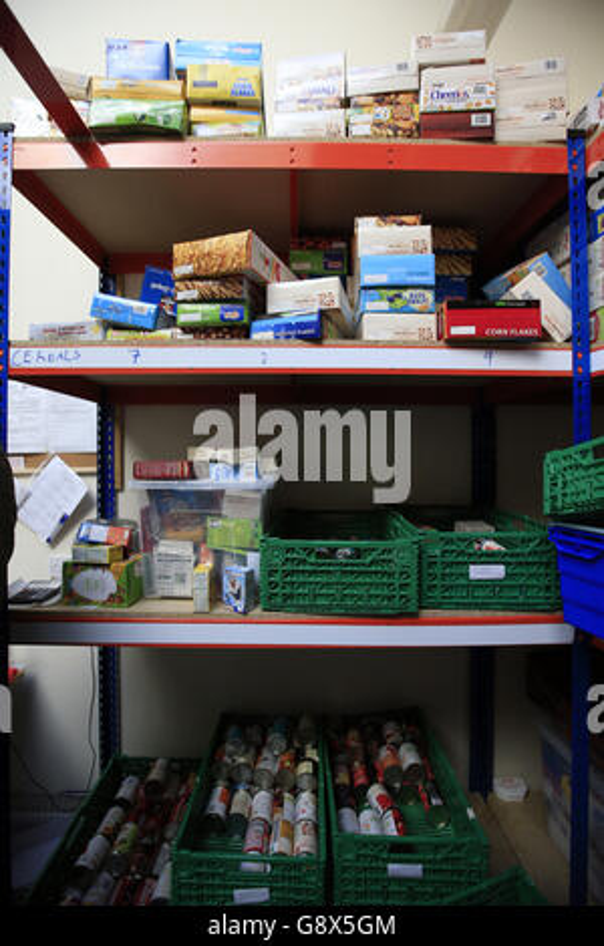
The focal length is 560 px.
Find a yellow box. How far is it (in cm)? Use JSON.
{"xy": [137, 89], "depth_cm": 148.7}
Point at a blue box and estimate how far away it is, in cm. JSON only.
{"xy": [524, 270], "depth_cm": 157.0}
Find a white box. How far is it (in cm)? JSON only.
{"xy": [313, 298], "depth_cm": 151.9}
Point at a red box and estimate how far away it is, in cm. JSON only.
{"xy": [492, 321], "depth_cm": 143.4}
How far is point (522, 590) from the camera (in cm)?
150.0
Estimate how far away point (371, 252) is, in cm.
157.4
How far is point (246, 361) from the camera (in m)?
1.453
